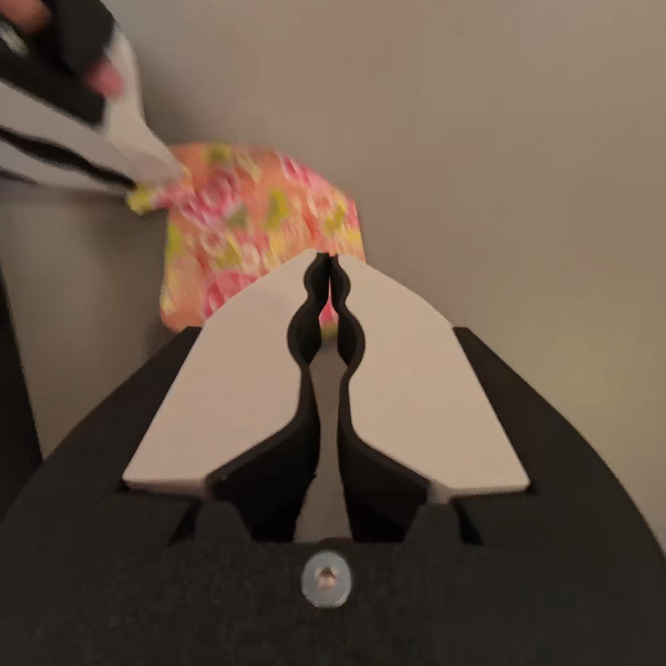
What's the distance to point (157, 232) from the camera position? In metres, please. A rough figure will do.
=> 0.21 m.
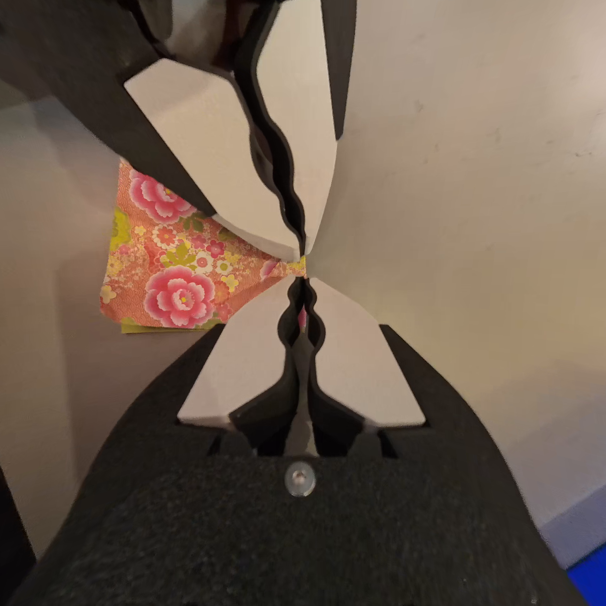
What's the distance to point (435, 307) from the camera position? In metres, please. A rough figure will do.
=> 0.16 m.
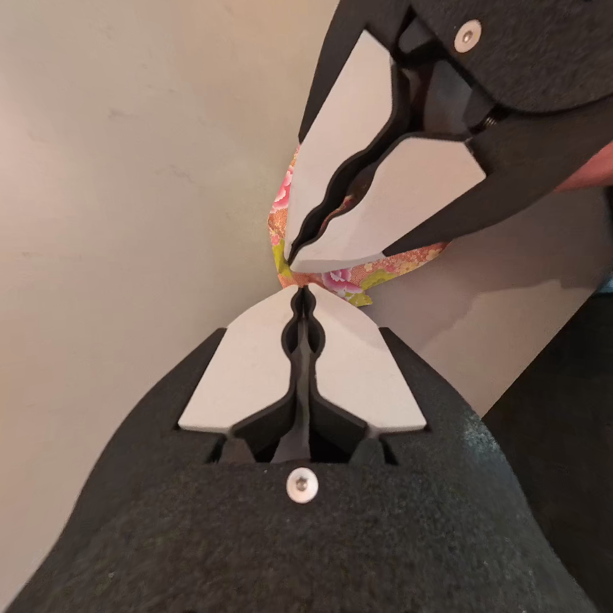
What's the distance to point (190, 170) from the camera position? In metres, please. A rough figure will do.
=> 0.15 m.
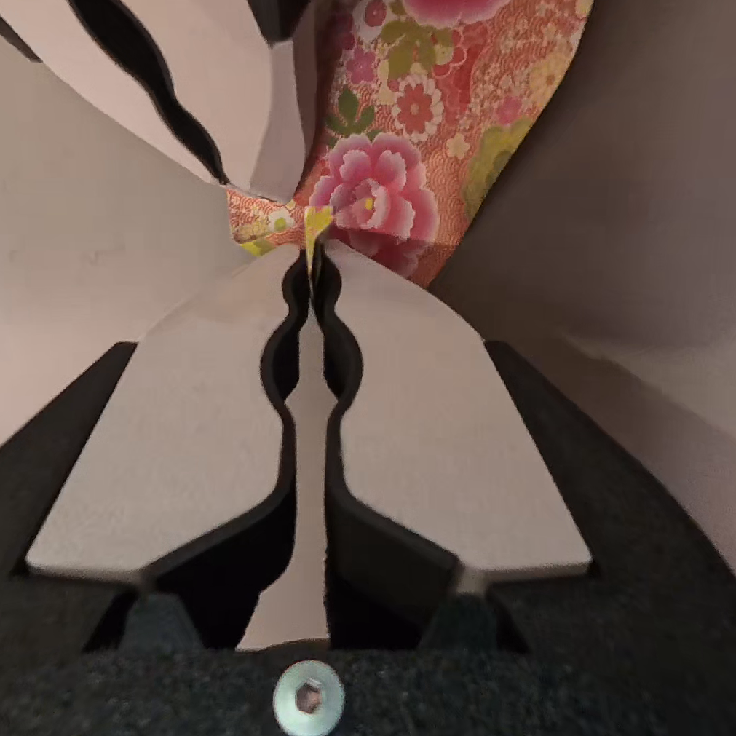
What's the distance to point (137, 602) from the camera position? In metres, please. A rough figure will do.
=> 0.06 m.
